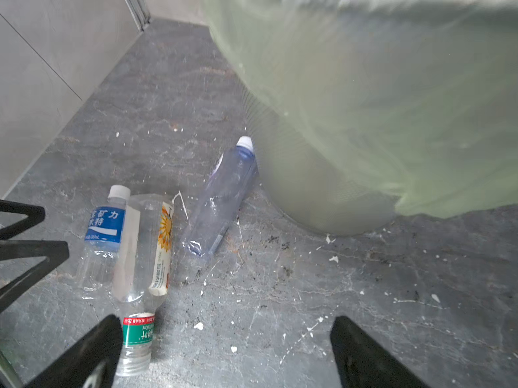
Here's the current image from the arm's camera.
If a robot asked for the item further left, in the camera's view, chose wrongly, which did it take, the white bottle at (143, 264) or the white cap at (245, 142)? the white cap
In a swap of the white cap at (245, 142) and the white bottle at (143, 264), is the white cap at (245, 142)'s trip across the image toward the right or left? left
